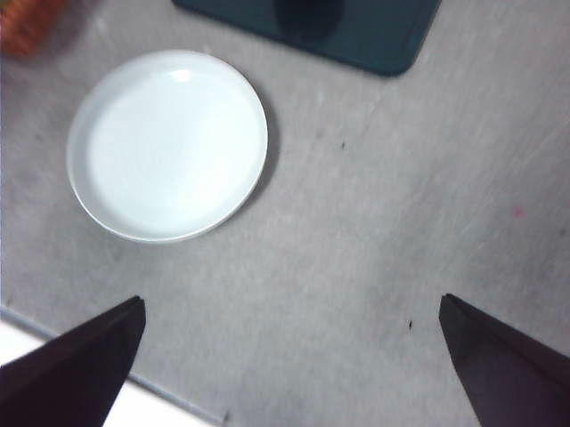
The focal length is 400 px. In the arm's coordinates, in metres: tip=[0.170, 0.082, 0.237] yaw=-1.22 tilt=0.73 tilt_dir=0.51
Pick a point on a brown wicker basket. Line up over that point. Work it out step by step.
Brown wicker basket: pixel (27, 20)
Going straight down, the gripper lands at: (328, 340)
Offset right in the image: about -0.284 m
Offset up in the image: about 0.294 m
Image right, in the arm's axes = (cos(yaw), sin(yaw)) = (cos(-1.22), sin(-1.22)) = (0.344, -0.939)
Image up, in the arm's axes = (-sin(yaw), cos(yaw)) = (0.939, 0.344)
Move = offset right * image right + offset up * image up = -0.284 * (0.344, -0.939) + 0.294 * (0.939, 0.344) = (0.178, 0.368) m
Goal = tip + move = (0.170, 0.082) + (0.178, 0.368) = (0.348, 0.450) m
Distance to move = sqrt(0.178^2 + 0.368^2) = 0.409 m
Already lined up (within 0.02 m)? 0.409 >= 0.02, so no
